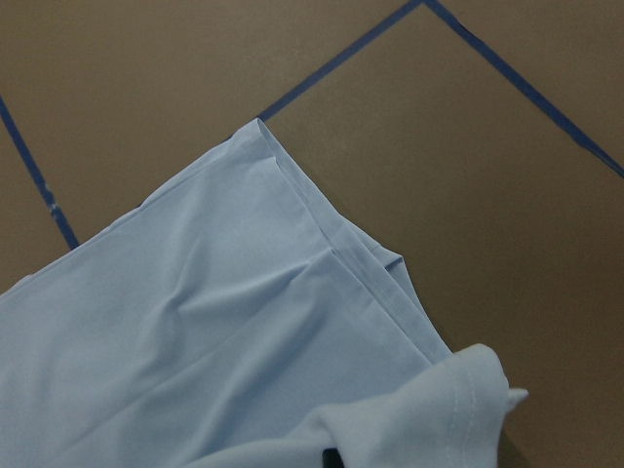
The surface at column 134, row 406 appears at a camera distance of 35.8 cm.
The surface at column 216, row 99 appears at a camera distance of 42.4 cm.
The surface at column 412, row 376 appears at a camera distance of 32.5 cm.
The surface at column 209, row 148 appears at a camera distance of 41.1 cm.
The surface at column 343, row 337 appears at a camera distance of 34.2 cm.
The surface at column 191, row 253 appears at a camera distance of 38.4 cm.
